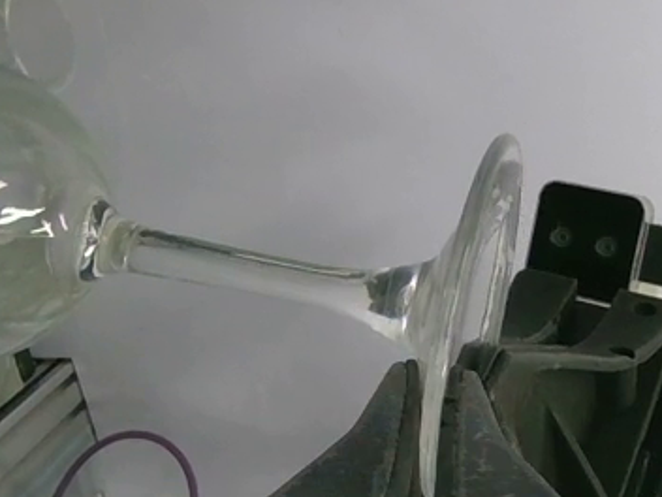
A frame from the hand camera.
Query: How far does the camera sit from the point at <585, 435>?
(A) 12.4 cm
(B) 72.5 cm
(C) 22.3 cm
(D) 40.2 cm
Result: (C) 22.3 cm
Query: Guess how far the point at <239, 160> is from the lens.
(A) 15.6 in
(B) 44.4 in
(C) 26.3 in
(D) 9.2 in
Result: (C) 26.3 in
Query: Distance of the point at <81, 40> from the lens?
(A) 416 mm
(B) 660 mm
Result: (B) 660 mm
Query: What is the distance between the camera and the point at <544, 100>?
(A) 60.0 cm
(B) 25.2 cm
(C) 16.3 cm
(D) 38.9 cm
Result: (A) 60.0 cm
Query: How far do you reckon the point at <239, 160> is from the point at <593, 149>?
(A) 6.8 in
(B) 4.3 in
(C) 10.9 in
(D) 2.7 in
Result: (C) 10.9 in
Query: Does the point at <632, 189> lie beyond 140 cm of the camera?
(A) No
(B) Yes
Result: (A) No
